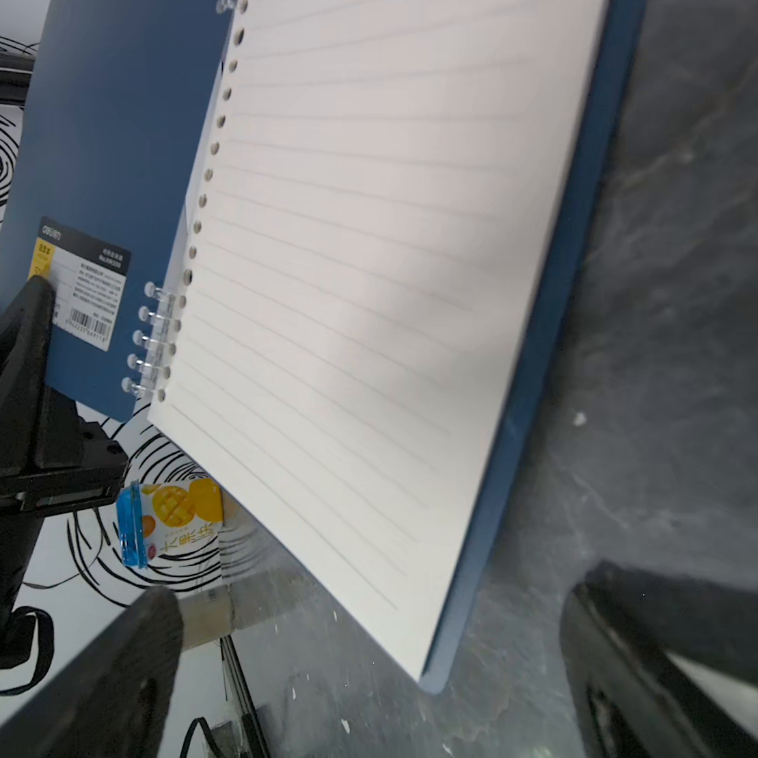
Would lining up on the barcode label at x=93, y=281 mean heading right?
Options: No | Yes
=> No
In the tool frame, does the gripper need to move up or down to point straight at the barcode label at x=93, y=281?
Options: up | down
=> up
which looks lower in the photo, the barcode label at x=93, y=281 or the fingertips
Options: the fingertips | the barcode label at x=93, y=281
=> the fingertips
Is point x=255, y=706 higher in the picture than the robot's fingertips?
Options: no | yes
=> no
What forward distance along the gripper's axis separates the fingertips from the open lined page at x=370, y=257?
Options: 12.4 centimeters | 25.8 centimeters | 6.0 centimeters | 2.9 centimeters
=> 6.0 centimeters
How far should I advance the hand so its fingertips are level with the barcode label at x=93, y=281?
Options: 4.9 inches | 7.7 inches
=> 4.9 inches
